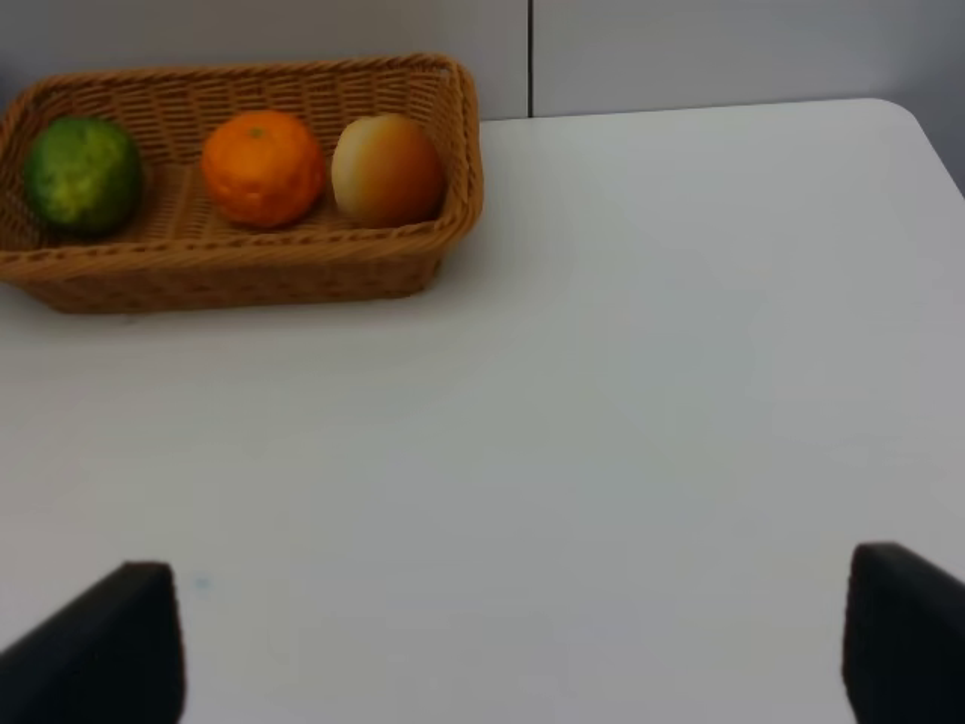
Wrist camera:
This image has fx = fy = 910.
Determine the left-right offset of the light basket at (228, 275) from the fingertips. [centimeters] Use a full sentence. Measured left/right from the fingertips, the light basket at (228, 275) sits 14.3 centimeters to the left.
how far in front of the tool tip is the light basket at (228, 275), along the approach
[centimeters] Use a full sentence. Along the tool axis, the light basket at (228, 275) sits beyond the tool tip by 39.0 centimeters.
